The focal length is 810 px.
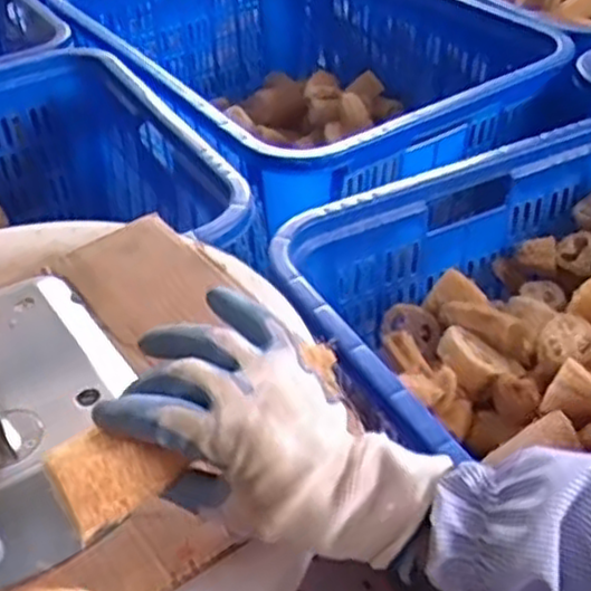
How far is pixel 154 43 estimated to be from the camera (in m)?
1.761

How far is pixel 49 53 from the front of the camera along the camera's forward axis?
125.5 cm

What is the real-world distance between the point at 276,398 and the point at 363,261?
1.875 ft

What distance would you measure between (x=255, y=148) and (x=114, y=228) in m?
0.372

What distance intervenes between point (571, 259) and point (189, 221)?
19.70 inches

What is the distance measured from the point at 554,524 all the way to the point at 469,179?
0.679 meters

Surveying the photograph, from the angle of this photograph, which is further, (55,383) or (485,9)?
(485,9)

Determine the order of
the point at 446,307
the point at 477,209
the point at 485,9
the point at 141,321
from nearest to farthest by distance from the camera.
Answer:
1. the point at 141,321
2. the point at 446,307
3. the point at 477,209
4. the point at 485,9

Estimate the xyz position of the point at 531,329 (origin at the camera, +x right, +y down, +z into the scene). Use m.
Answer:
(0.251, 0.035, 0.875)

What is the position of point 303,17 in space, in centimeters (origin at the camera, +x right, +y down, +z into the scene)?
(1.8, -62.4, 179.6)

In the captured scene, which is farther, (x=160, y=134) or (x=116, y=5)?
(x=116, y=5)

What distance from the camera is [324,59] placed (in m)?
1.852

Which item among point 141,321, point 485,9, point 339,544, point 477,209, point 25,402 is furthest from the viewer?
point 485,9

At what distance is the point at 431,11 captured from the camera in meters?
1.482

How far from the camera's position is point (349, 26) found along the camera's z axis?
1722 millimetres

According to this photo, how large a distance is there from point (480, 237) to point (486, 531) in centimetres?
70.5

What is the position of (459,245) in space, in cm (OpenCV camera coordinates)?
(20.9, -6.4, 103.8)

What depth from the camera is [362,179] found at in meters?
1.118

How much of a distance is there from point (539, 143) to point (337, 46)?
2.821 ft

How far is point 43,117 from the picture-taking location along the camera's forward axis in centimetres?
129.6

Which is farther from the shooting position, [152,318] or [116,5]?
[116,5]

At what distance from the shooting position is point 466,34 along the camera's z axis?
4.750 ft

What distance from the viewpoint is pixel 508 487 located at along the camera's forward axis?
0.400m
